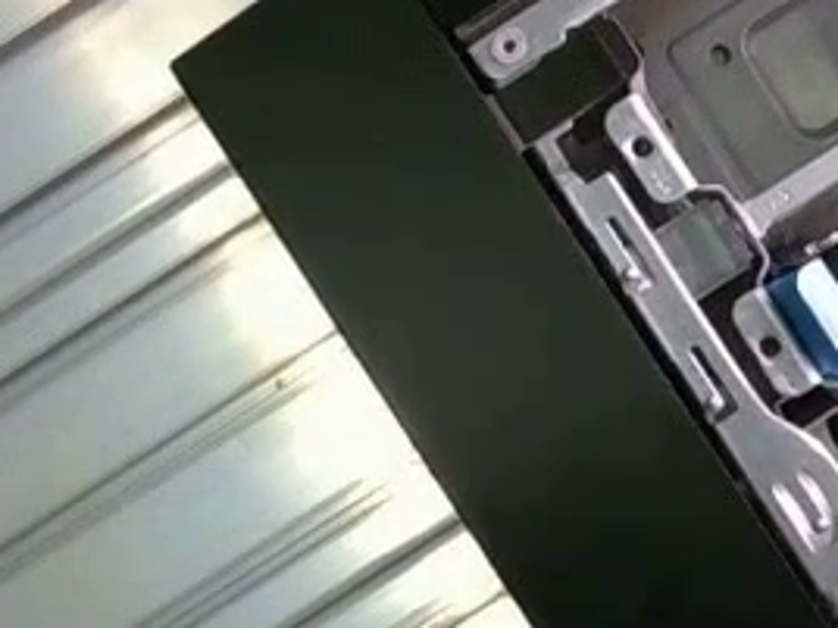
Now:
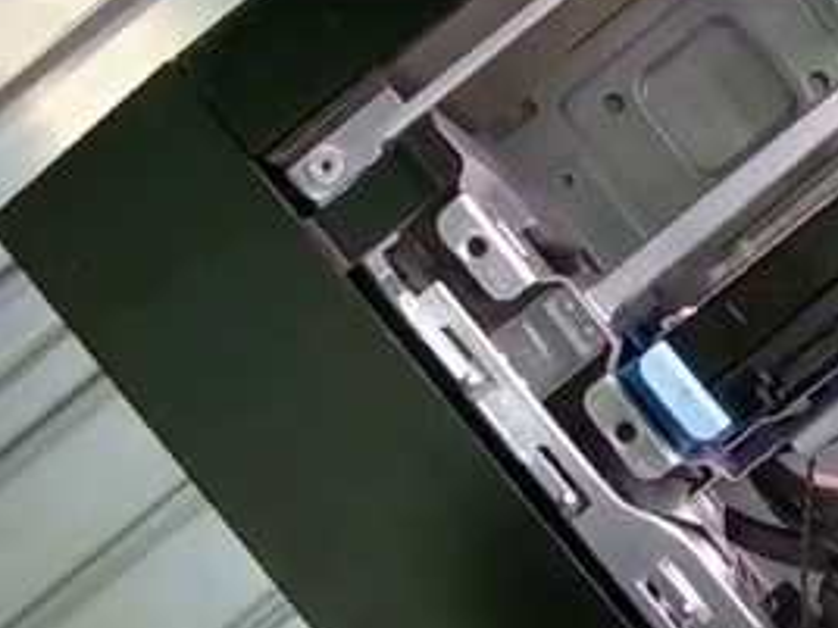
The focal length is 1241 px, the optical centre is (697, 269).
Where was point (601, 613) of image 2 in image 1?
[738, 519]
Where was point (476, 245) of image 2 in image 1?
[642, 145]
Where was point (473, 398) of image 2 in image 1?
[632, 292]
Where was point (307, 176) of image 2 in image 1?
[490, 54]
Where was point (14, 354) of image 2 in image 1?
[95, 240]
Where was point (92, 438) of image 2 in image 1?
[163, 332]
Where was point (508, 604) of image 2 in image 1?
[647, 498]
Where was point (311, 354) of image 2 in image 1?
[478, 229]
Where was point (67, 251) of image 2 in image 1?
[246, 101]
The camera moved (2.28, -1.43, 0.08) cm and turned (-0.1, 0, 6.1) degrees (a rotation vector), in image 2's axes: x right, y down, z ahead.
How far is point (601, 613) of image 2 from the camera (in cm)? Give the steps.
Same point in image 1: (738, 519)
Lens distortion: small
With the camera's turn undone = (738, 519) rotated by (0.1, 0, -6.1) degrees = (764, 511)
Parallax in x = 764 - 601 = 163 px
Pixels from centre = 764 - 697 = 67 px
Depth = (focal length * move right - pixels from centre * move ahead) / parallax = (1241 * 2.28 - 67 * 0.08) / 163 = (2829.48 - 5.36) / 163 = 2824.12 / 163 = 17.3 cm
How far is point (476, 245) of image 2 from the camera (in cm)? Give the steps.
Same point in image 1: (642, 145)
Lens distortion: small
With the camera's turn undone = (642, 145) rotated by (0.1, 0, -6.1) degrees = (629, 149)
Parallax in x = 629 - 476 = 153 px
Pixels from centre = 629 - 697 = -68 px
Depth = (focal length * move right - pixels from centre * move ahead) / parallax = (1241 * 2.28 - (-68) * 0.08) / 153 = (2829.48 - (-5.44)) / 153 = 2834.92 / 153 = 18.5 cm
